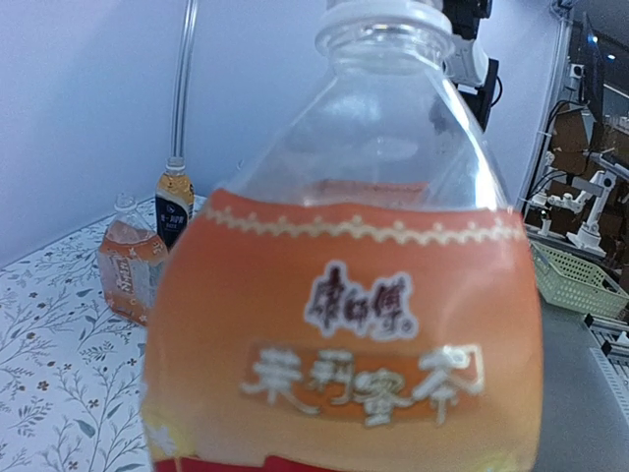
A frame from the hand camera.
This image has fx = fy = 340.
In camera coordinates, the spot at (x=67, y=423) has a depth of 264 millimetres.
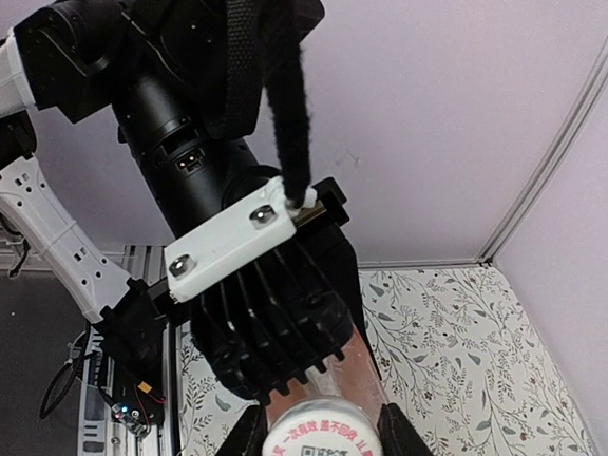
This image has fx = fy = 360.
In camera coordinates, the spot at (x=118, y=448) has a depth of 354 millimetres.
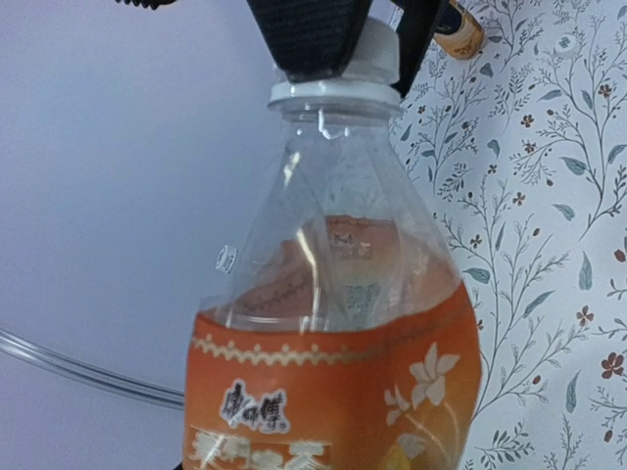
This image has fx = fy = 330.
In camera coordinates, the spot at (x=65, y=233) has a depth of 504 millimetres.
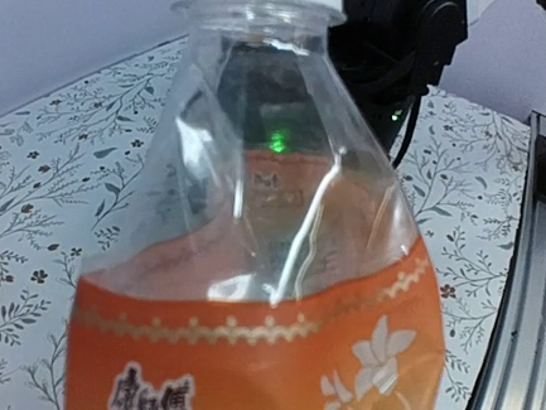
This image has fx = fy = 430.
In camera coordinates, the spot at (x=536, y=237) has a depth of 472 millimetres.
